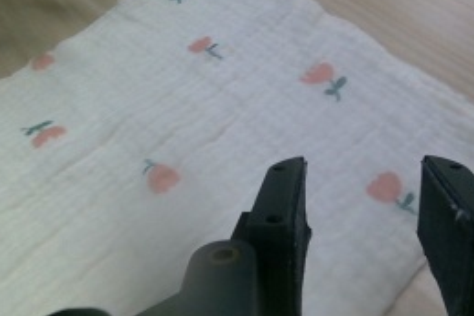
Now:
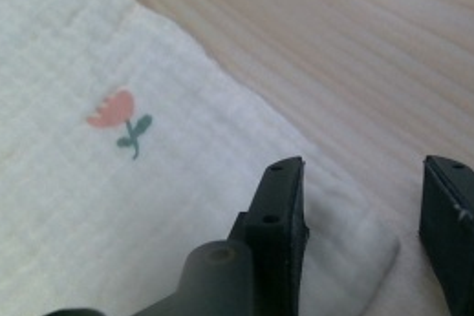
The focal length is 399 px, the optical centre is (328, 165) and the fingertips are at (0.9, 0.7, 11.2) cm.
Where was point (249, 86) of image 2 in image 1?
[410, 63]
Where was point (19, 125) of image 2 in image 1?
[253, 82]
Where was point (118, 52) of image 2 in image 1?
[317, 40]
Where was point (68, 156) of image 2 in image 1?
[291, 99]
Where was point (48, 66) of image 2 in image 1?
[267, 48]
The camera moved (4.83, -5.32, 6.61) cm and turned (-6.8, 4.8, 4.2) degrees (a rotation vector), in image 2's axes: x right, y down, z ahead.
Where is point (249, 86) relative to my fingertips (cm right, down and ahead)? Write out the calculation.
In image 1: (410, 63)
Lens distortion: small
With the camera's turn undone = (410, 63) rotated by (6.8, -4.8, -4.2) degrees = (369, 8)
Disparity in x = 369 - 249 = 120 px
Pixels from centre = 369 - 328 = 41 px
Depth = (focal length * move right - pixels from centre * move ahead) / disparity = (399 * 4.83 - 41 * 6.61) / 120 = (1927.17 - 271.01) / 120 = 1656.16 / 120 = 13.8 cm
Right of the camera = (x - centre x) * depth / focal length = (249 - 328) * 13.8 / 399 = -2.7 cm
Down from the camera = (y - centre y) * depth / focal length = (86 - 165) * 13.8 / 399 = -2.7 cm
Offset = (right, down, depth) - fingertips = (-2.7, -2.7, 13.8) - (0.9, 0.7, 11.2) = (-3.6, -3.4, 2.6) cm
Between the fingers? no
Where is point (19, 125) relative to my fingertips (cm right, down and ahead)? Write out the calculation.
In image 1: (253, 82)
Lens distortion: small
With the camera's turn undone = (253, 82) rotated by (6.8, -4.8, -4.2) degrees = (207, 36)
Disparity in x = 207 - 19 = 188 px
Pixels from centre = 207 - 328 = -121 px
Depth = (focal length * move right - pixels from centre * move ahead) / disparity = (399 * 4.83 - (-121) * 6.61) / 188 = (1927.17 - (-799.81)) / 188 = 2726.98 / 188 = 14.5 cm
Right of the camera ≈ -11.4 cm
Down from the camera ≈ -1.5 cm
Offset = (right, down, depth) - fingertips = (-11.4, -1.5, 14.5) - (0.9, 0.7, 11.2) = (-12.3, -2.2, 3.3) cm
Between the fingers? no
